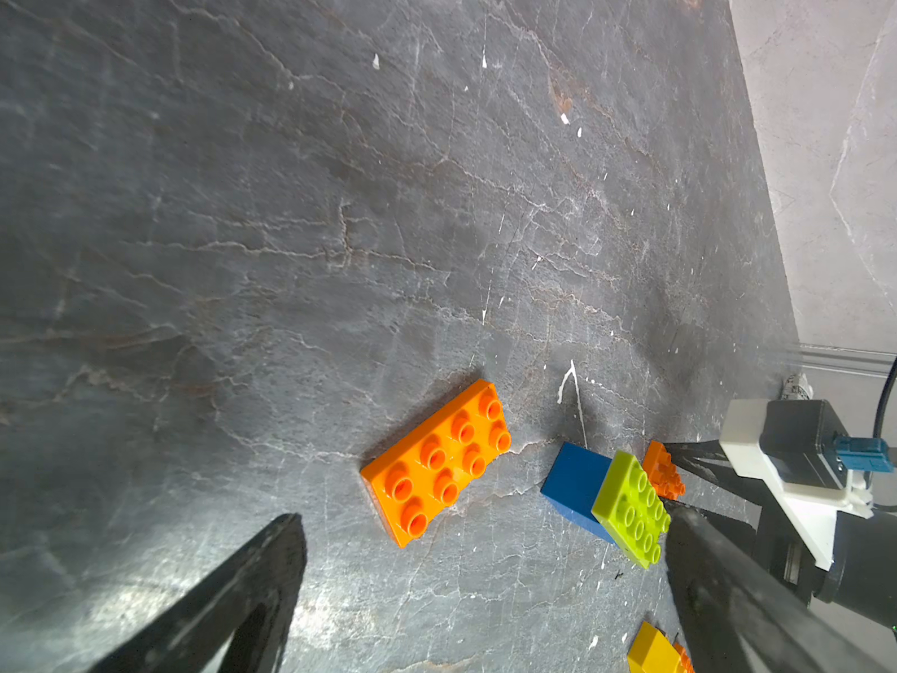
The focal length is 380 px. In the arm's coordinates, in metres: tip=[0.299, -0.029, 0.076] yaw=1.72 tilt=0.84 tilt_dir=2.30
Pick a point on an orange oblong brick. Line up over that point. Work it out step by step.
Orange oblong brick: pixel (436, 464)
Spot straight below the gripper: (379, 469)
Gap right in the picture ≈ 0.023 m
Gap up in the picture ≈ -0.003 m
Picture right, in the arm's axes = (cos(yaw), sin(yaw)) = (cos(1.72), sin(1.72)) = (-0.149, 0.989)
Picture up, in the arm's axes = (-sin(yaw), cos(yaw)) = (-0.989, -0.149)
Move = gap right × picture right + gap up × picture up = 0.023 × (-0.149, 0.989) + (-0.003) × (-0.989, -0.149) = (0.000, 0.023) m
Target = tip + move = (0.299, -0.029) + (0.000, 0.023) = (0.299, -0.006) m
Length of the move = √(0.000² + 0.023²) = 0.023 m
Lined up to begin with (within 0.02 m)? 0.023 ≥ 0.02, so no
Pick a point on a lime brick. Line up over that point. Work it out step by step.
Lime brick: pixel (631, 506)
Spot straight below the gripper: (379, 469)
Gap right in the picture ≈ 0.111 m
Gap up in the picture ≈ -0.037 m
Picture right, in the arm's axes = (cos(yaw), sin(yaw)) = (cos(1.72), sin(1.72)) = (-0.149, 0.989)
Picture up, in the arm's axes = (-sin(yaw), cos(yaw)) = (-0.989, -0.149)
Move = gap right × picture right + gap up × picture up = 0.111 × (-0.149, 0.989) + (-0.037) × (-0.989, -0.149) = (0.020, 0.115) m
Target = tip + move = (0.299, -0.029) + (0.020, 0.115) = (0.319, 0.086) m
Length of the move = √(0.020² + 0.115²) = 0.117 m
Lined up to begin with (within 0.02 m)? 0.117 ≥ 0.02, so no
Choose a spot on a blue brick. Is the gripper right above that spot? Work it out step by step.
Blue brick: pixel (574, 484)
Spot straight below the gripper: (379, 469)
Gap right in the picture ≈ 0.111 m
Gap up in the picture ≈ -0.037 m
Picture right, in the arm's axes = (cos(yaw), sin(yaw)) = (cos(1.72), sin(1.72)) = (-0.149, 0.989)
Picture up, in the arm's axes = (-sin(yaw), cos(yaw)) = (-0.989, -0.149)
Move = gap right × picture right + gap up × picture up = 0.111 × (-0.149, 0.989) + (-0.037) × (-0.989, -0.149) = (0.020, 0.115) m
Target = tip + move = (0.299, -0.029) + (0.020, 0.115) = (0.319, 0.086) m
Length of the move = √(0.020² + 0.115²) = 0.117 m
Lined up (within 0.02 m)? 0.117 ≥ 0.02, so no
